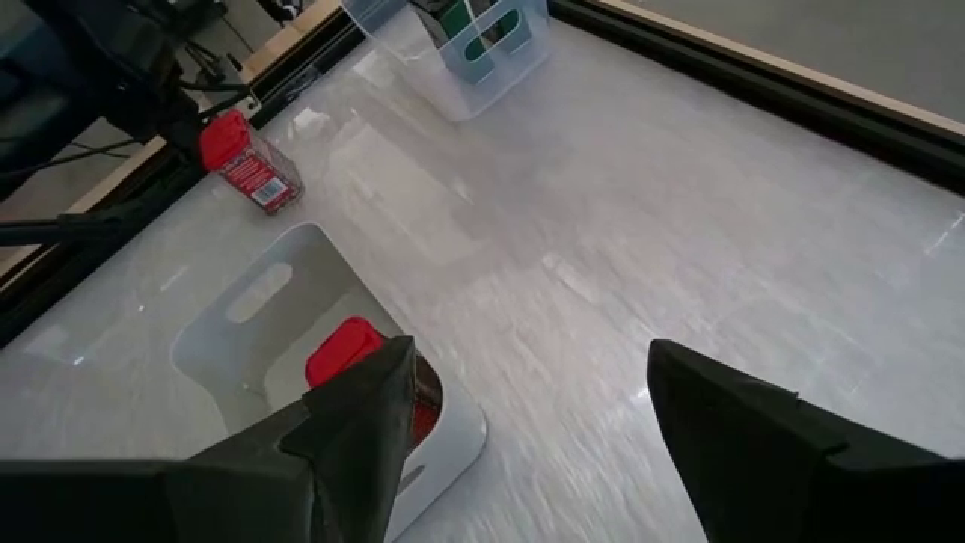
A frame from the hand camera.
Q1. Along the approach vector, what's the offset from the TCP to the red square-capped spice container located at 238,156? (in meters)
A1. 0.358

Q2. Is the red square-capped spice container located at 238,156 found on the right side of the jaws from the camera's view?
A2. no

